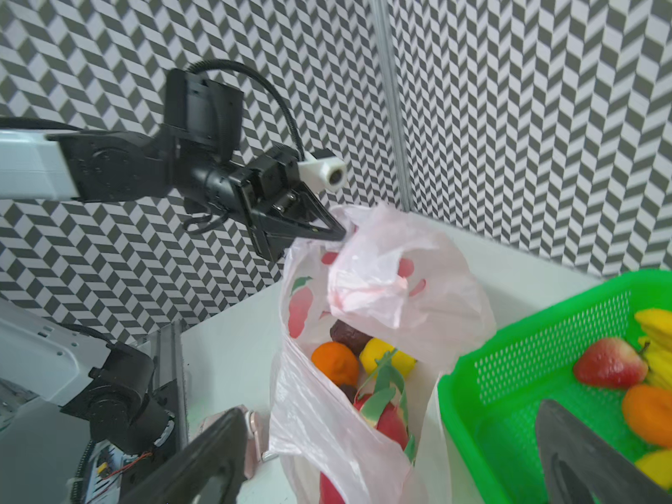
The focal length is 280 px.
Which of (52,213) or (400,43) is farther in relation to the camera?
(400,43)

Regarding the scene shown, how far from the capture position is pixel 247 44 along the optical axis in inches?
24.69

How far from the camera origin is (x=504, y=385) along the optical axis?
0.334m

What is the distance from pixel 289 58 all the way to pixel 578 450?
776mm

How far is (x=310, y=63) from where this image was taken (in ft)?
2.255

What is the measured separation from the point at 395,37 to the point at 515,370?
30.41 inches

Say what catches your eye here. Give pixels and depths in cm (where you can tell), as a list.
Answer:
- bag (384, 279)
- yellow fruit (378, 355): 41.1 cm
- dragon fruit (384, 419)
- green mesh basket (516, 362)

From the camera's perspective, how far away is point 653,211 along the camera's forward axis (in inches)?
14.67

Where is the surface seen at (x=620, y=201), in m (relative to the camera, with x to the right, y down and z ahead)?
(0.470, -0.079, 0.407)

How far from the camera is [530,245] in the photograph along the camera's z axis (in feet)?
1.892

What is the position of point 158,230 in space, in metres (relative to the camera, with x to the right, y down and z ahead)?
(-0.380, -0.042, 0.672)

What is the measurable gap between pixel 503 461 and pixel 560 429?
31.5 cm

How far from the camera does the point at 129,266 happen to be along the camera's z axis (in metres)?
0.672

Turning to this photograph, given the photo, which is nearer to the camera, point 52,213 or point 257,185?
point 257,185

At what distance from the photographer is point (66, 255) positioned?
624mm

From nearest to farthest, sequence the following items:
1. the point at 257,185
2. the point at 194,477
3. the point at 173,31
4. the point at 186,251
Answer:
the point at 194,477
the point at 257,185
the point at 173,31
the point at 186,251

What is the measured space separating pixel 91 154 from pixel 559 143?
0.653 metres

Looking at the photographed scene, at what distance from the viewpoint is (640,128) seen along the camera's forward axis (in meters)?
0.359
